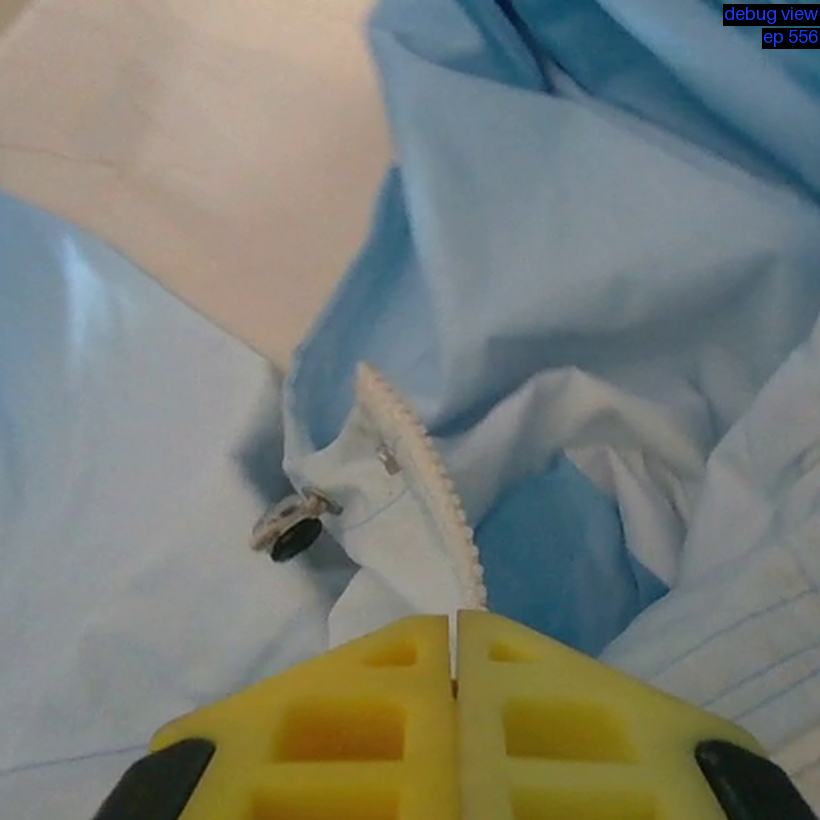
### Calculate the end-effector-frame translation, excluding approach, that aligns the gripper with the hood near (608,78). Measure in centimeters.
right: 4.9 centimetres, up: 4.5 centimetres

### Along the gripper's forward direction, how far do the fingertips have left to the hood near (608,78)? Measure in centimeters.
19.7 centimetres

